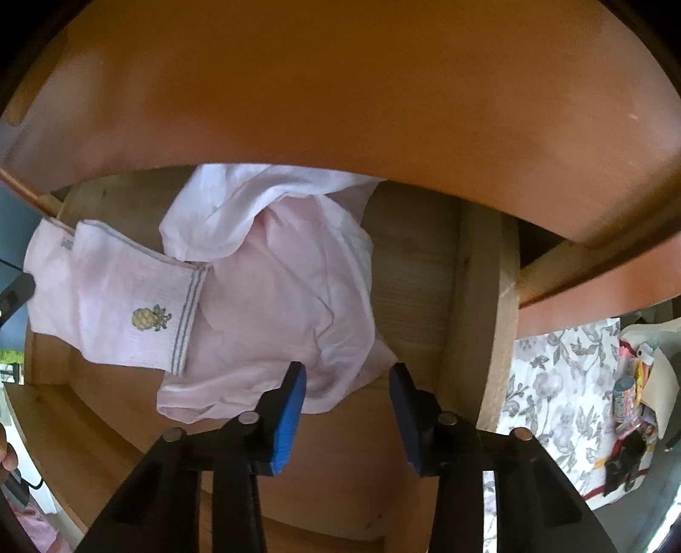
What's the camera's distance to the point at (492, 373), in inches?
Estimated at 3 in.
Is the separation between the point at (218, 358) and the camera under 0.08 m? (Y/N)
N
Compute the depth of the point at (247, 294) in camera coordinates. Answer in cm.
It's about 15 cm away.
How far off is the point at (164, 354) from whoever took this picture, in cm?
It's roughly 14 cm from the lens.
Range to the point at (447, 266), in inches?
Approximately 6 in.
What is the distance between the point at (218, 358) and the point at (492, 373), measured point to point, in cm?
They're about 14 cm apart.
